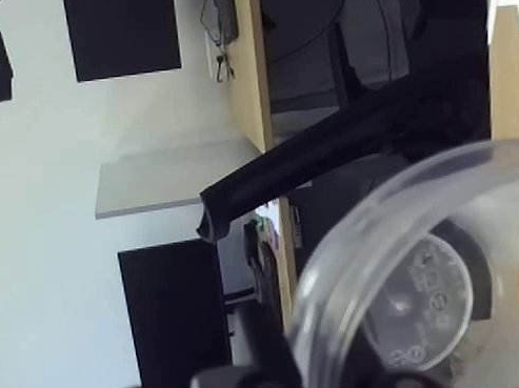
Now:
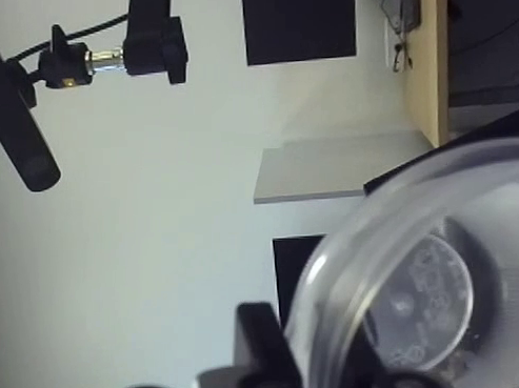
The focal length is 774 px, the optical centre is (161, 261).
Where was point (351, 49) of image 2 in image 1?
[176, 62]
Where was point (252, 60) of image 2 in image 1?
[81, 76]
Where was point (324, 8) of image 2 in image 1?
[147, 24]
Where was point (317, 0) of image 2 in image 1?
[140, 15]
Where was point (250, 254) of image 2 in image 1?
[98, 271]
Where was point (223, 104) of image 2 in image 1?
[55, 122]
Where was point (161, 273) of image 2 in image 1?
[9, 297]
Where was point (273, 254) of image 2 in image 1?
[120, 268]
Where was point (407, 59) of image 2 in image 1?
[229, 69]
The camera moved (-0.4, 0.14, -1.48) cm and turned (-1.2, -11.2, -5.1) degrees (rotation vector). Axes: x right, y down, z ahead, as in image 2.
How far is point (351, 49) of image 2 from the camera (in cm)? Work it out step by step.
Match in image 1: (176, 62)
Lens distortion: small
Without the rotation = (176, 62) rotated by (1.2, 11.2, 5.1) degrees = (349, 48)
Disparity in x = 349 - 351 = -2 px, too small to triangulate
Depth ~ 252.2 cm
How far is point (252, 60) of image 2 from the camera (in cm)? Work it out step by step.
Match in image 1: (81, 76)
Lens distortion: small
Without the rotation = (81, 76) rotated by (1.2, 11.2, 5.1) degrees = (250, 59)
Disparity in x = 250 - 252 = -2 px, too small to triangulate
Depth ~ 255.3 cm
